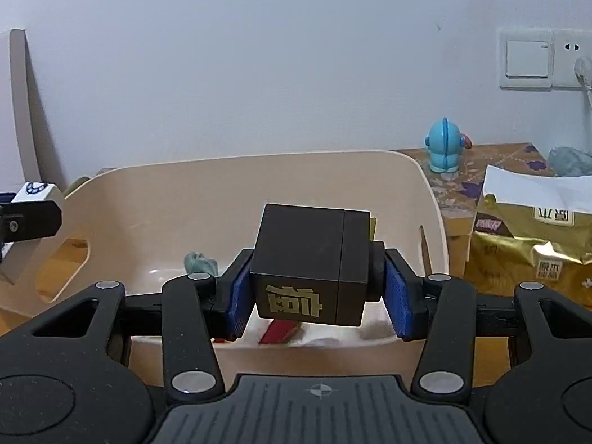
Input: Looking at the gripper camera image, is the dark cube-shaped box at (310, 258) wider than 70 millimeters?
A: No B: Yes
Output: A
Input: From where the camera sits, is the gold foil packet farther or closer than the small blue toy?
A: farther B: closer
Output: B
Input: In the camera view, which way is the dark cube-shaped box at (310, 258) from the gold foil packet: left or right?
A: left B: right
Output: A
Input: Which way, up or down in the image, would the small blue toy have to slide to end up at the beige bin at (141, 218)?
A: up B: down
Output: B
Input: quick one: does the beige bin at (141, 218) move right or left to get to the gold foil packet?
A: left B: right
Output: B
